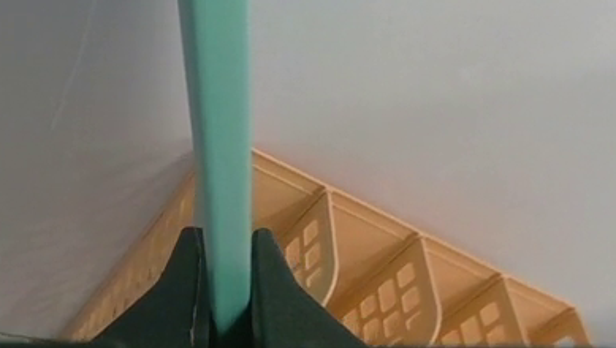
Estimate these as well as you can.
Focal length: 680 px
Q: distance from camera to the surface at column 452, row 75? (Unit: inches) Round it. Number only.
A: 17
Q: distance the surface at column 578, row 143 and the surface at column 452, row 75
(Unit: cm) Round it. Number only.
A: 14
